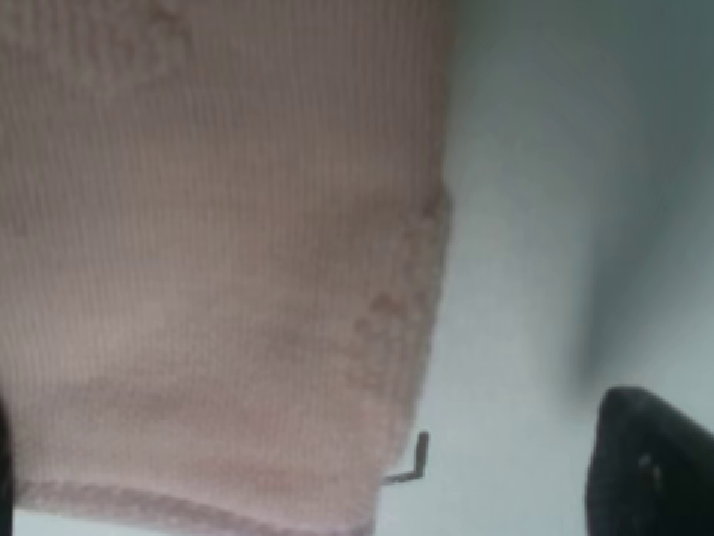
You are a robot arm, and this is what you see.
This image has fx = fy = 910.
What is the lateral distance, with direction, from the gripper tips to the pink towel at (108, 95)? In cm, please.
2.0 cm left.
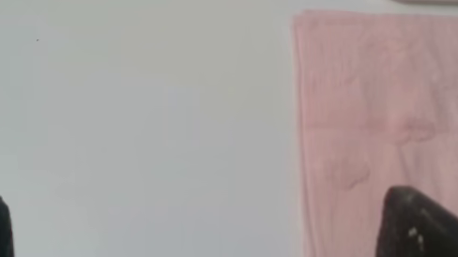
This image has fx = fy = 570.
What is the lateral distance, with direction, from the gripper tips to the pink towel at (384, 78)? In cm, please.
17.0 cm right.
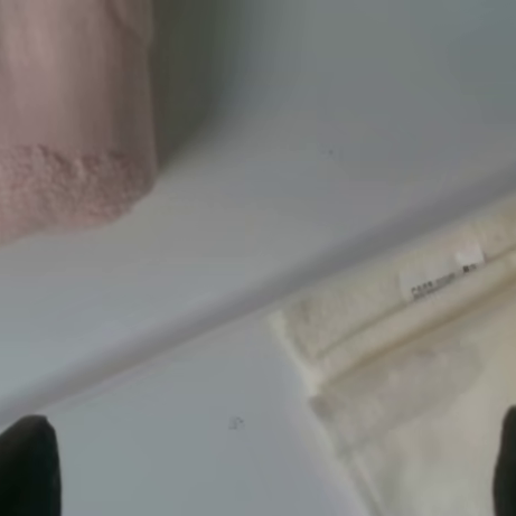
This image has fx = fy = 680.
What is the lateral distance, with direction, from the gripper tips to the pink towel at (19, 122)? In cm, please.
5.4 cm left.
